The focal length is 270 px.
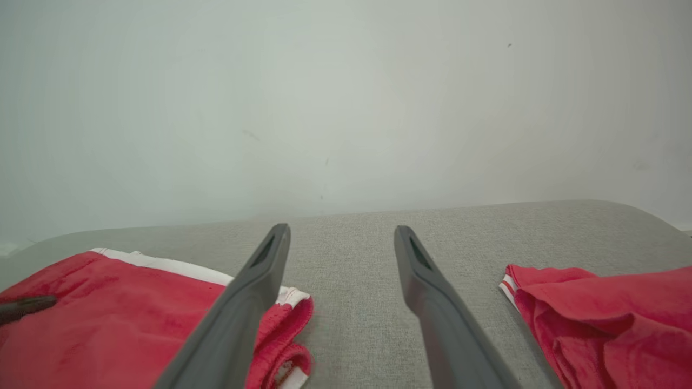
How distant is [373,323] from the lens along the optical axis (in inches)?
8.51

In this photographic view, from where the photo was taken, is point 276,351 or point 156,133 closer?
point 276,351

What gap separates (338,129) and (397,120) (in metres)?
0.128

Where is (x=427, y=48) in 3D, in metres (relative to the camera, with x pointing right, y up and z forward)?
(0.157, 0.271, 0.488)

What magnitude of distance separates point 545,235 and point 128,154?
0.844 m

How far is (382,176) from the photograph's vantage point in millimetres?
621

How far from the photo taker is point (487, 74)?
0.501 meters

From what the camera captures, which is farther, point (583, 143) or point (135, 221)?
point (135, 221)

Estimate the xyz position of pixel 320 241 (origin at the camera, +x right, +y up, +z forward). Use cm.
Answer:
(-2.8, -6.0, 33.3)

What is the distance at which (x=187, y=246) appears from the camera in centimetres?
35.6

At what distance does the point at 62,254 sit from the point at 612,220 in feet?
2.544

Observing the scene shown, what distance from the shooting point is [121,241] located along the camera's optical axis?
1.326 feet

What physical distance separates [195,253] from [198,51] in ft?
1.356

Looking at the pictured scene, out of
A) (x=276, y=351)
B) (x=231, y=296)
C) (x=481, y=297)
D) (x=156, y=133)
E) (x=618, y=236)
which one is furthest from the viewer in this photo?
(x=156, y=133)

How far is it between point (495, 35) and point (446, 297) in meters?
0.564

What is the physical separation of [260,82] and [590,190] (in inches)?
30.75

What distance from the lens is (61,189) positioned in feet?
2.327

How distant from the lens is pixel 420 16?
18.30 inches

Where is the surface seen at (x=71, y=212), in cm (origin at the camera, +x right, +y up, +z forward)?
(-79.5, -5.4, 74.6)

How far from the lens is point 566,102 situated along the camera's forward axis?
1.681 feet

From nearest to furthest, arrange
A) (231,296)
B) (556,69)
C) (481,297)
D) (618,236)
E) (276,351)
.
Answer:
(231,296) < (276,351) < (481,297) < (618,236) < (556,69)

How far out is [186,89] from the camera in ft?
1.821

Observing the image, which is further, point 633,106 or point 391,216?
point 633,106
